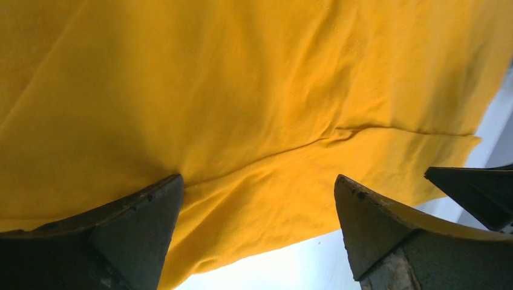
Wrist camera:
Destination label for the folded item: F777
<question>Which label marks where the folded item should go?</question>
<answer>F777</answer>
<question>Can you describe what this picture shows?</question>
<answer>A close-up of wrinkled yellow-orange fabric over a pale surface, with dark gripper fingers at the bottom and right edges.</answer>
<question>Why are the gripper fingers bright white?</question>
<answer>They aren't; they're black or dark grey.</answer>
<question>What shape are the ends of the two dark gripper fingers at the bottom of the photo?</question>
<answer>Blunt and roughly squared</answer>
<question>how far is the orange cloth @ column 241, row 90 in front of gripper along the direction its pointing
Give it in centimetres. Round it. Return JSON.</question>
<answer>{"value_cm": 4}</answer>
